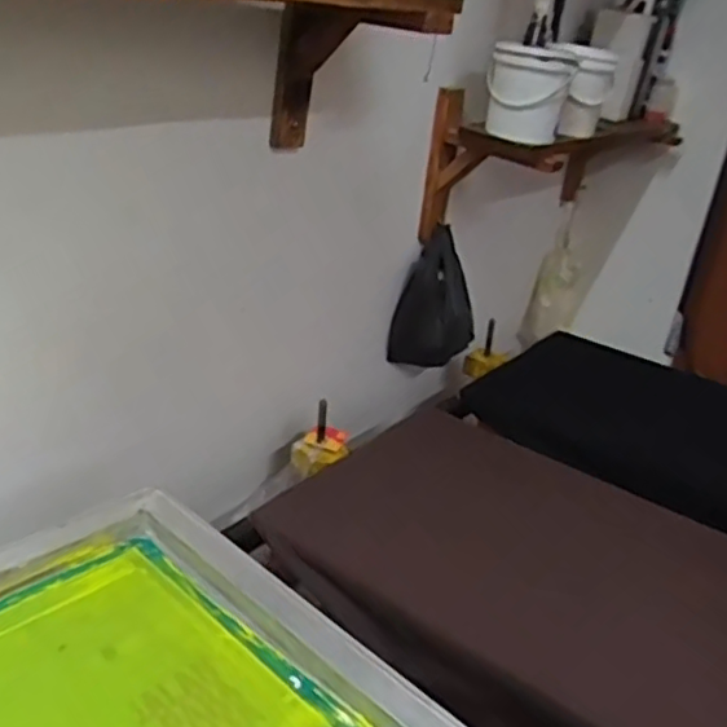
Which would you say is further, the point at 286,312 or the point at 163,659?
the point at 286,312

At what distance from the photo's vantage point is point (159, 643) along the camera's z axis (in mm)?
673

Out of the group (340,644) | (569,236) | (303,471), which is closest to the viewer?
(340,644)

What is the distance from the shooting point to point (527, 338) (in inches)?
70.89

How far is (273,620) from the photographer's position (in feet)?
2.25

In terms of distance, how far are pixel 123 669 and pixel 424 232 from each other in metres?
0.88

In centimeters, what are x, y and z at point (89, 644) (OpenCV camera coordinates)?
(-23.2, 23.8, 66.3)

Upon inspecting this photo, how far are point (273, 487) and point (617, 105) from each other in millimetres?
900

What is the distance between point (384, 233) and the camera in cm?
124.8

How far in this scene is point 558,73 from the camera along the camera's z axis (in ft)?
3.52

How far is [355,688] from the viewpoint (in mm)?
621

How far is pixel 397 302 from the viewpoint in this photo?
53.64 inches

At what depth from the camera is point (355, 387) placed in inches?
55.37

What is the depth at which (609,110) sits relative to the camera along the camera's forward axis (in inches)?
56.12

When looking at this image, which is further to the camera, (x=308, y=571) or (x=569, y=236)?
(x=569, y=236)

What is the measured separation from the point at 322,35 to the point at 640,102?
72.2 cm

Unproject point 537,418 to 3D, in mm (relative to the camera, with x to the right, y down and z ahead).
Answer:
(369, 116, 1660)

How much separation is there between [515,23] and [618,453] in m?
0.85

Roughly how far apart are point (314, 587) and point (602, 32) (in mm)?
1087

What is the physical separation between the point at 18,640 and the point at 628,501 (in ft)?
2.59

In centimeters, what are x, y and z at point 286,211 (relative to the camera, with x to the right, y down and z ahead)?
(-11.5, -22.7, 116.6)

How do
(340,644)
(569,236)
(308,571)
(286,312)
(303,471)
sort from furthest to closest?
(569,236)
(286,312)
(303,471)
(308,571)
(340,644)

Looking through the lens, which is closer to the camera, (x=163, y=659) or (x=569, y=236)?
(x=163, y=659)
